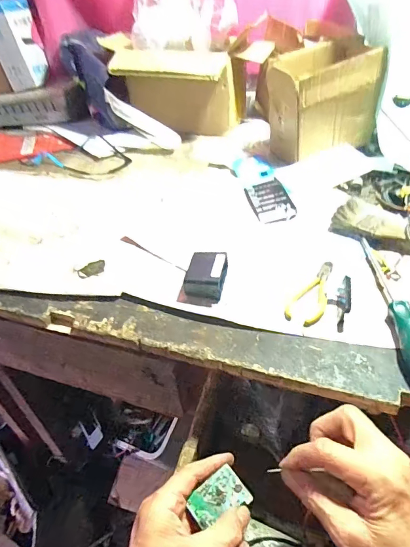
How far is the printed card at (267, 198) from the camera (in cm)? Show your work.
Endpoints: (260, 182), (280, 222)
Physical span ≈ 6.5 cm
Span in pixels = √((280 − 260)² + (222 − 182)²) = 45 px
Focal length ≈ 380 px
Distance = focal length × physical span / span in pixels = 380 × 6.5 / 45 = 54.9 cm
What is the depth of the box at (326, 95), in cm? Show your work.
Endpoints: (326, 41), (326, 149)
Physical span ≈ 17.2 cm
Span in pixels = 149 − 41 = 108 px
Distance = focal length × physical span / span in pixels = 380 × 17.2 / 108 = 60.5 cm
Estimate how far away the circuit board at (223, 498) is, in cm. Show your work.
Endpoints: (190, 516), (241, 481)
Physical span ≈ 5.3 cm
Span in pixels = √((241 − 190)² + (516 − 481)²) = 62 px
Distance = focal length × physical span / span in pixels = 380 × 5.3 / 62 = 32.5 cm
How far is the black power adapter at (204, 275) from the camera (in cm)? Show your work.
Endpoints: (219, 252), (205, 303)
Physical span ≈ 6.0 cm
Span in pixels = √((219 − 205)² + (303 − 252)²) = 53 px
Distance = focal length × physical span / span in pixels = 380 × 6.0 / 53 = 43.0 cm
